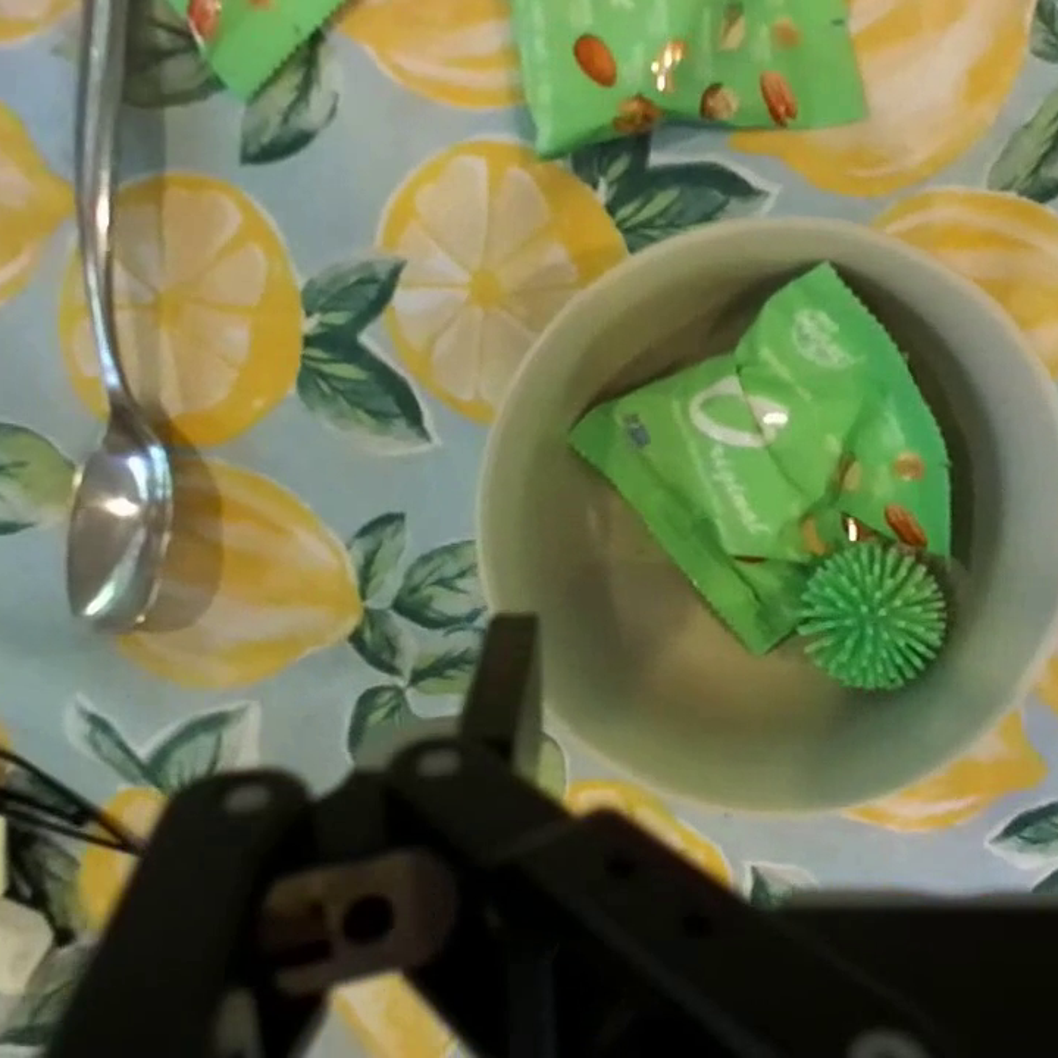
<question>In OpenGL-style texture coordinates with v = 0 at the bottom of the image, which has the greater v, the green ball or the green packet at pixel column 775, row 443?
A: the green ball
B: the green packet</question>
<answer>B</answer>
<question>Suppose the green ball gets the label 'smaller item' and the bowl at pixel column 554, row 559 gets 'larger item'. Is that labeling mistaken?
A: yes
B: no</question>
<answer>B</answer>
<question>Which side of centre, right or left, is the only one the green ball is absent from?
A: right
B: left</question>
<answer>B</answer>
